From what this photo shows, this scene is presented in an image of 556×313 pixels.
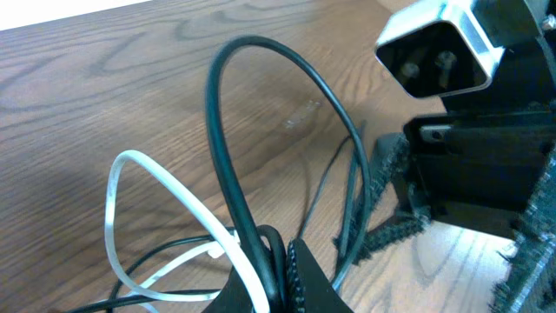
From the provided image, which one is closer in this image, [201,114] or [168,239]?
[168,239]

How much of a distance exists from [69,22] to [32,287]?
331mm

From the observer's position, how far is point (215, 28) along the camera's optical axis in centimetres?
46.3

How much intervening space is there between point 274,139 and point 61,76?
0.263 meters

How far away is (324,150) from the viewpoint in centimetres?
39.5

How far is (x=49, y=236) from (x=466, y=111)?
12.83 inches

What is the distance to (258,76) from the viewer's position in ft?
1.421

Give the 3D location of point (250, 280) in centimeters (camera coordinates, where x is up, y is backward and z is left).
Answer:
(-2.9, -6.6, 0.7)

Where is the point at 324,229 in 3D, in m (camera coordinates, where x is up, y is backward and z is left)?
(-0.086, -0.330, -0.052)

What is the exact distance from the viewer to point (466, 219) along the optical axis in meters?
0.167

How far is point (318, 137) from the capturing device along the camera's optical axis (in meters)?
0.405

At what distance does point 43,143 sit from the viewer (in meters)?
0.279

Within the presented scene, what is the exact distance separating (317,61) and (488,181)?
405mm

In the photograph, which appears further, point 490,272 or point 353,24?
point 353,24

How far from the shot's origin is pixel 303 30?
54.6cm

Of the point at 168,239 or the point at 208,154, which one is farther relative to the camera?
the point at 208,154

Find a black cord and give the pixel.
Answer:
(213, 130)

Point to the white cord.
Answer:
(109, 209)

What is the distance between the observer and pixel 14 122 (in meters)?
0.281
